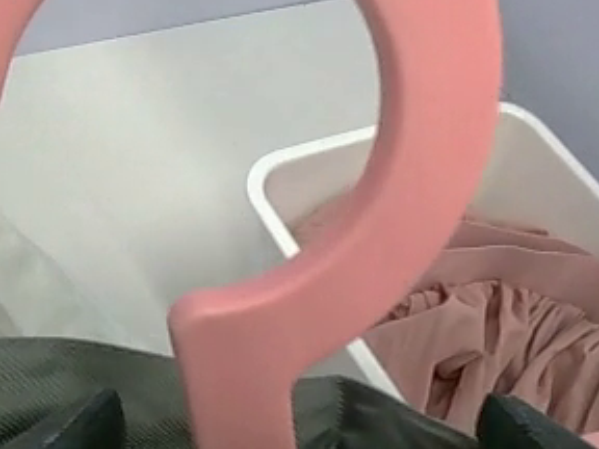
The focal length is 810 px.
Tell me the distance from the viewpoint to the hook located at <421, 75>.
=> 10.4 cm
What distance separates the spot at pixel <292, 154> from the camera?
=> 58.1 cm
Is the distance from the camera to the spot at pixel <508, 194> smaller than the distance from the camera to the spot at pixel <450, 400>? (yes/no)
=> no
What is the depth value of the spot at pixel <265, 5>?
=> 96.2 cm
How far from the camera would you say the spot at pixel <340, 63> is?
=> 93.9 cm
